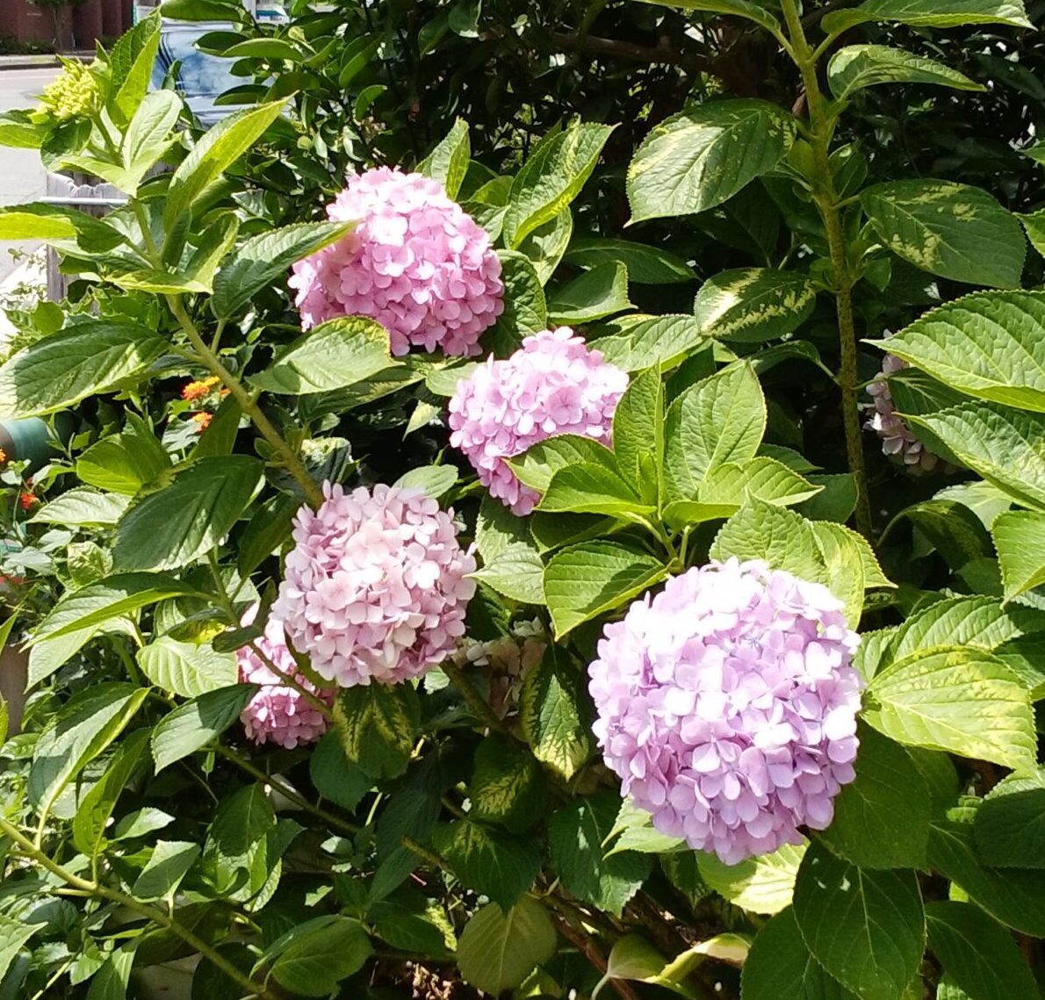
[request] Need depth of the green leaf at pixel <955, 705> from the camera.
[reply] 0.900 metres
[request] Could you tell me how far apart the green stem at pixel <248, 404> and the green leaf at pixel <955, 705> really are?
[reply] 0.552 metres
[request] Which is further off, the green stem at pixel <248, 404> or point <681, 298>?
[reply] point <681, 298>
[request] Camera distance of point <898, 701>?
[reply] 0.924 metres
[request] Find the distance between point <140, 532> and the camera.
[reply] 1.144 metres
[request] What's the range from the camera to point <734, 417>?
[reply] 1.093 metres
